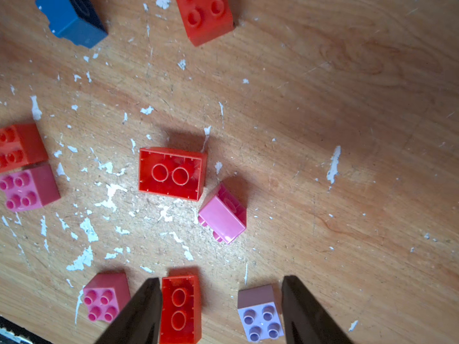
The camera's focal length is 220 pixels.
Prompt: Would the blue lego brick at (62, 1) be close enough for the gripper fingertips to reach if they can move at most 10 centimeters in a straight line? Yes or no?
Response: No.

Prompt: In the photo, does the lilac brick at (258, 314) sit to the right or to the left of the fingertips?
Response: Right.

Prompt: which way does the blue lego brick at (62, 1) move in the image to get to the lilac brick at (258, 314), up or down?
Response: Down.

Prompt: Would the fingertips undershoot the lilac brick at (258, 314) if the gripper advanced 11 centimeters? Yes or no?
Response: No.

